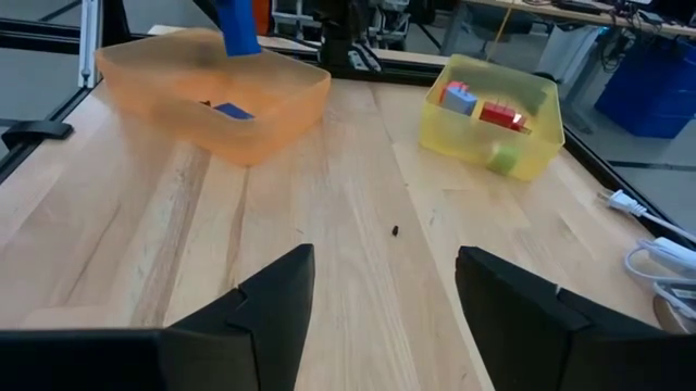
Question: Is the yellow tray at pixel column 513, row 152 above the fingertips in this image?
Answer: Yes.

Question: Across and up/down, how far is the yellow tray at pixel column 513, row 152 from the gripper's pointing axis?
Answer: Shift 0.204 metres right and 0.051 metres down.

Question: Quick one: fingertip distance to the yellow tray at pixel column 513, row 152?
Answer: 0.413 metres from the fingertips.

